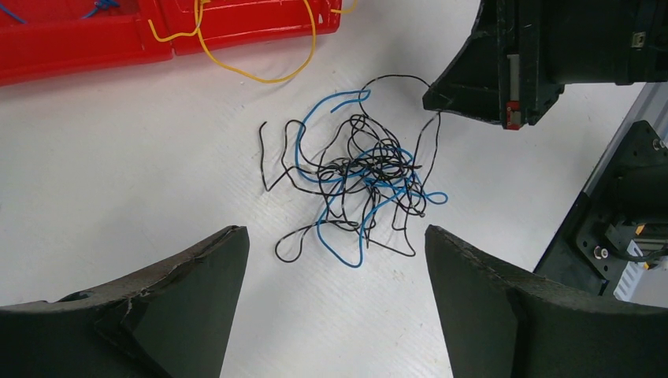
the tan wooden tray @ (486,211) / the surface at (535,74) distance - can't see any tan wooden tray
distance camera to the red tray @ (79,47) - 194 mm
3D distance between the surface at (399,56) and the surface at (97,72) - 239 mm
